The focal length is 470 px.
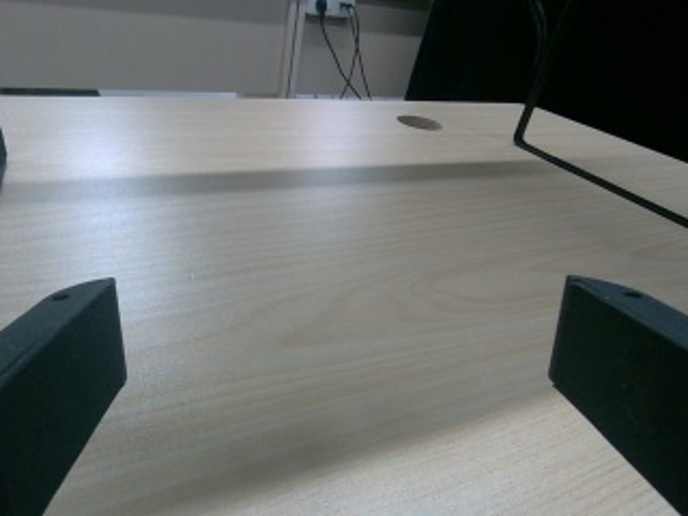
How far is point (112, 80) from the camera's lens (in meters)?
1.292

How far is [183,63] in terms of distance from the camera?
4.452ft

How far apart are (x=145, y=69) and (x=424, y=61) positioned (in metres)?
0.826

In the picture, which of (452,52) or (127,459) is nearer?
(127,459)

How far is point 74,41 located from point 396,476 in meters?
1.451

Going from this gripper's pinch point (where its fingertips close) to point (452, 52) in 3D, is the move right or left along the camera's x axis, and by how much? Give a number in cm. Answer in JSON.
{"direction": "right", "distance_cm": 30.1}

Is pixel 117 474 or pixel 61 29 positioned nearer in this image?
pixel 117 474

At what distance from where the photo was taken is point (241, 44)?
1404mm

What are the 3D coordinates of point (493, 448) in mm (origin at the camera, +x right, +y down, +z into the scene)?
(48, 61, 155)

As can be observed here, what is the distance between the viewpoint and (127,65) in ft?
4.228

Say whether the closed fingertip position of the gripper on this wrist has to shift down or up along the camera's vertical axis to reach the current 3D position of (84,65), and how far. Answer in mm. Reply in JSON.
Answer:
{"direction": "up", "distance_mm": 549}

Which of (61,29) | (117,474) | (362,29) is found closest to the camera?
(117,474)

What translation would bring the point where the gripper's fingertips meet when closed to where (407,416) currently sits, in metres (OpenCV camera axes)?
(0.022, 0.045, 0.045)

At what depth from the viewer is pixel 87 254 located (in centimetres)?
20.4

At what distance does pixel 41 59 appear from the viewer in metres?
1.185

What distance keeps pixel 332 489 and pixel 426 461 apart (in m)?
0.032

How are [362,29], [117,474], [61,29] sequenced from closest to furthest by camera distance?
[117,474], [61,29], [362,29]

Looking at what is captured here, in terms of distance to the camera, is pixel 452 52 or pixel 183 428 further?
pixel 452 52

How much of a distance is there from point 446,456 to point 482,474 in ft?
0.037

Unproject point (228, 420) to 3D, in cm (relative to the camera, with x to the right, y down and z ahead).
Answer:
(-3.7, 5.1, 14.5)

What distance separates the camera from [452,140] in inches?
16.48

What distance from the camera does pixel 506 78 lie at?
130.1 centimetres

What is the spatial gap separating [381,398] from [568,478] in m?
0.061

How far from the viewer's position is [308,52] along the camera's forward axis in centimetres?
152.2

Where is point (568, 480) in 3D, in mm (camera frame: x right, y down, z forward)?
(69, 69, 150)

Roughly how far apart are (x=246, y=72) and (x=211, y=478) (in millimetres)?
1507

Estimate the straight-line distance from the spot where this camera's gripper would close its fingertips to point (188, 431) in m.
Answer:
0.069
